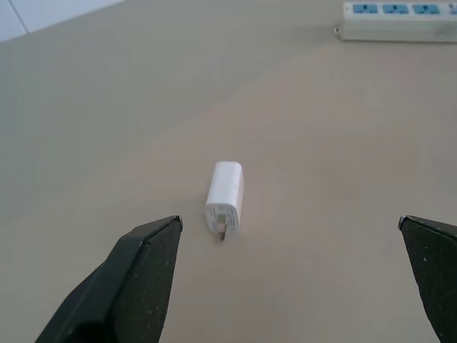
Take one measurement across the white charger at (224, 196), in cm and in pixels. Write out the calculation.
Actual size ≈ 5.7 cm
Edges: (220, 238), (228, 162)
Size in pixels = √((228 - 220)² + (238 - 162)²) = 76 px
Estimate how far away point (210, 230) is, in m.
0.242
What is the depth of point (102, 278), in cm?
6.4
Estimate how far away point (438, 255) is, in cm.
8.1
